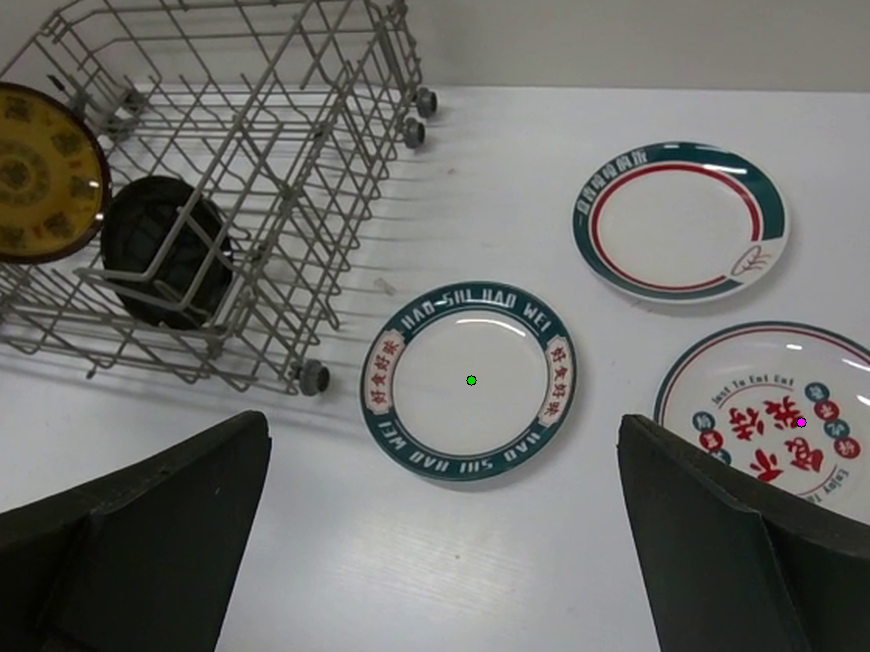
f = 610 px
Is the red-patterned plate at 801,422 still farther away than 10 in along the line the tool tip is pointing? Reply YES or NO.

NO.

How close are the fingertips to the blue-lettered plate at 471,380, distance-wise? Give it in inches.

~16.4 in.

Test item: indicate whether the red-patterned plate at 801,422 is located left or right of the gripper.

Right.

